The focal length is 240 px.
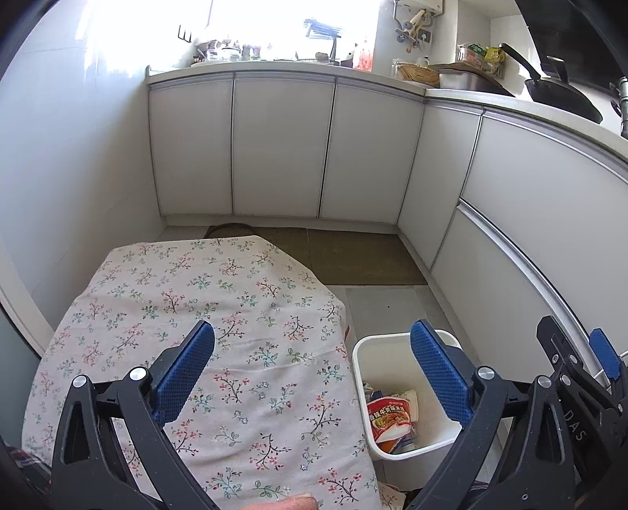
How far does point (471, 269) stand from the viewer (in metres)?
0.626

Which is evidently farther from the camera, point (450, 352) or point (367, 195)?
point (367, 195)

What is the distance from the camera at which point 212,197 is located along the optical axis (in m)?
1.015

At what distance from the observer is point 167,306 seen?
394mm

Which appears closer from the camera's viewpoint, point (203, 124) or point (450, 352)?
point (450, 352)

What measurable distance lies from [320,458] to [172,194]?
1.151 m

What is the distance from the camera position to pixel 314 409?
0.289m

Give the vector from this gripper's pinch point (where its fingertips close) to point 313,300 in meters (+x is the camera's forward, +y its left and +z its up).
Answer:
(0.357, 0.001, -0.055)

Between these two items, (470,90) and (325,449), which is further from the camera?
(470,90)

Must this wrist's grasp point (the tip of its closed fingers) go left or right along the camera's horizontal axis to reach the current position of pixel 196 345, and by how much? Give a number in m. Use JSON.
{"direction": "left", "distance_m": 0.048}

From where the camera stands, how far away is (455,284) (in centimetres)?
70.5

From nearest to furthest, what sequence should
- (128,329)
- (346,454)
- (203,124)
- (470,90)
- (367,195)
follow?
1. (346,454)
2. (128,329)
3. (470,90)
4. (203,124)
5. (367,195)

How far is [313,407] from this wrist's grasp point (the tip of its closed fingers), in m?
0.239

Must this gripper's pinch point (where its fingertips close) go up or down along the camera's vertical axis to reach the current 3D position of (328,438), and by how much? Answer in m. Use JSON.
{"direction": "down", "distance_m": 0.205}

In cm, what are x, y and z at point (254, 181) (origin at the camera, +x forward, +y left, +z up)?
(98.9, 25.3, 32.5)

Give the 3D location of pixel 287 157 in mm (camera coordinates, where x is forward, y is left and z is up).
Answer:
(942, 109, 408)

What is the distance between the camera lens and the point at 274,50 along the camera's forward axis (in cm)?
106.4

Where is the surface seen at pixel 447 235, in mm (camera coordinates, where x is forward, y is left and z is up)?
(757, -468, 73)

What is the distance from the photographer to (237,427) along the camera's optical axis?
0.251 m

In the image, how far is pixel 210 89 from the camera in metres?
0.725

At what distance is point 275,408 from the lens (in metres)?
0.284

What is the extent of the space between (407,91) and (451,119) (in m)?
0.247

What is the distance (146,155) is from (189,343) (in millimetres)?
1108

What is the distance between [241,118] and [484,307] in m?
1.072

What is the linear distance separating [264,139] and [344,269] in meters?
0.622

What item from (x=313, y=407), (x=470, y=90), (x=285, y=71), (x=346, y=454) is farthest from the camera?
(x=285, y=71)

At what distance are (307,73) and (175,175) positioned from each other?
28.24 inches
